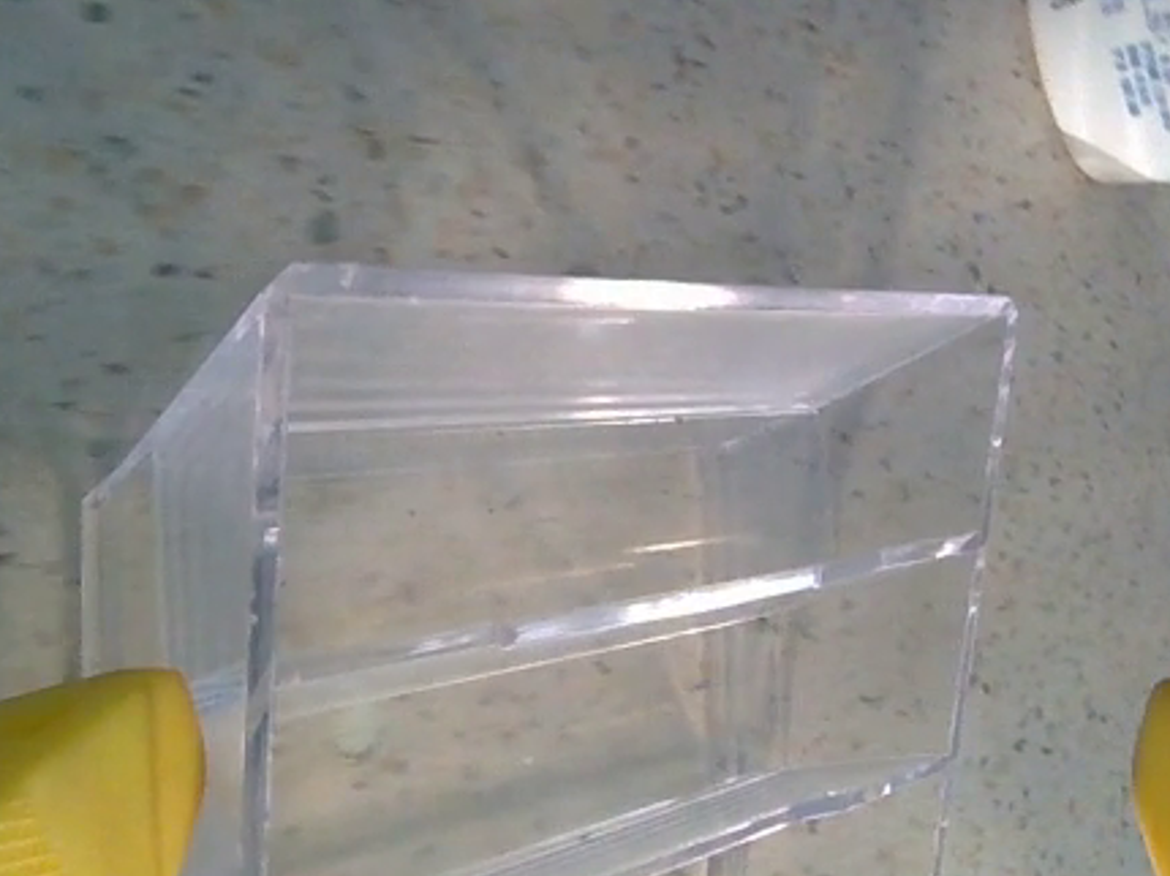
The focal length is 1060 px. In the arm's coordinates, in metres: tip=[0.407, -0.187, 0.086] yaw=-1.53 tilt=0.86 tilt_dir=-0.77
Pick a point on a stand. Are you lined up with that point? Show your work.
Stand: at (597, 591)
Where the gripper would land if lowered straight down: (334, 616)
Offset right in the picture ≈ 0.046 m
Offset up in the picture ≈ -0.001 m
Picture right, in the arm's axes = (cos(yaw), sin(yaw)) = (cos(-1.53), sin(-1.53)) = (0.041, -0.999)
Picture up, in the arm's axes = (-sin(yaw), cos(yaw)) = (0.999, 0.041)
Move = offset right · picture right + offset up · picture up = 0.046 · (0.041, -0.999) + (-0.001) · (0.999, 0.041) = (0.001, -0.046) m
New position = tip + move = (0.407, -0.187) + (0.001, -0.046) = (0.408, -0.233) m
Distance to move = √(0.001² + (-0.046)²) = 0.046 m
Lined up (within 0.02 m)? 0.046 ≥ 0.02, so no
